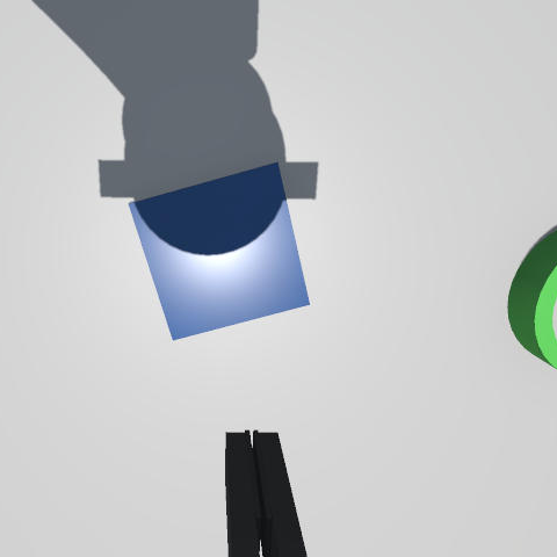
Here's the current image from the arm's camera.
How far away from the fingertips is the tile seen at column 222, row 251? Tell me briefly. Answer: 6.5 in, roughly.
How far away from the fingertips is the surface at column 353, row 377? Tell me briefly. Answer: 8.0 in, roughly.
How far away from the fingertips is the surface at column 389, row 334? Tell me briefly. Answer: 8.0 in, roughly.
